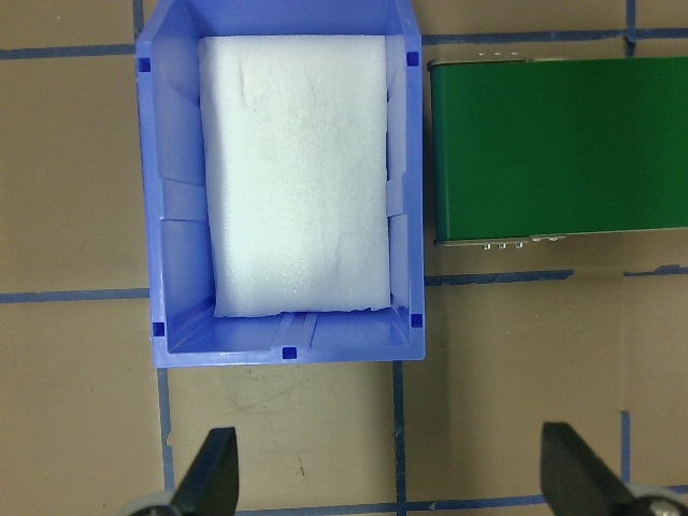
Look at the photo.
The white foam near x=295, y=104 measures 16.6 cm across.
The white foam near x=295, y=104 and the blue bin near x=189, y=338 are 22.9 cm apart.
